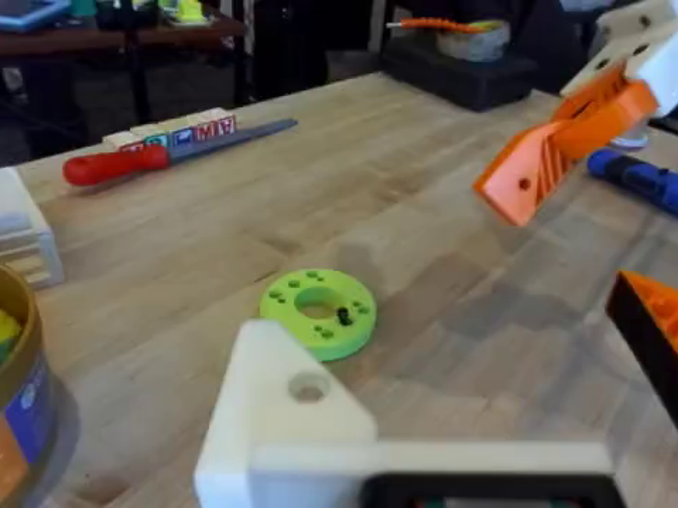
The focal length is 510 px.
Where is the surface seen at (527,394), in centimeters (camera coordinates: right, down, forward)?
(13.5, 10.1, 35.9)

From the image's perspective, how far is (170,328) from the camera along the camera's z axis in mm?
390

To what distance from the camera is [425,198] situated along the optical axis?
1.899 ft

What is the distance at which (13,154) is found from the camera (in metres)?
2.367

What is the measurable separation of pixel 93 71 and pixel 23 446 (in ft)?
11.586

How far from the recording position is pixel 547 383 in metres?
0.369

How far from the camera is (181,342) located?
37.9cm

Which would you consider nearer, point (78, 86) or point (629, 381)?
point (629, 381)

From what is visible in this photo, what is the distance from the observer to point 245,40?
280.4cm

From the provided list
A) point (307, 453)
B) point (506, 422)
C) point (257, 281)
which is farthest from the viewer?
point (257, 281)

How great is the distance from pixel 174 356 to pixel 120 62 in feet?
11.532

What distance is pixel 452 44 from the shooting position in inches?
33.16

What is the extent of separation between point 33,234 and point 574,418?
16.13 inches

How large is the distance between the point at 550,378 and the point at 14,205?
1.408 feet

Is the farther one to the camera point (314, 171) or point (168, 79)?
point (168, 79)

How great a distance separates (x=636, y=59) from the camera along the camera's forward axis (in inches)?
11.40

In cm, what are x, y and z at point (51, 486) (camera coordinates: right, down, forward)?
(-15.5, 12.6, 28.9)

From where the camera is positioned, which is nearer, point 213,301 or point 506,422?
point 506,422

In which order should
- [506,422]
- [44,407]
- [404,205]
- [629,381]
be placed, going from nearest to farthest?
[44,407] < [506,422] < [629,381] < [404,205]

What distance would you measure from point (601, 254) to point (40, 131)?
1422mm

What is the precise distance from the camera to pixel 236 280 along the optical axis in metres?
0.441

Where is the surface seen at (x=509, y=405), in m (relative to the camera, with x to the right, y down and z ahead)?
(0.119, 0.106, 0.350)

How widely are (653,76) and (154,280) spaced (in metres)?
0.381
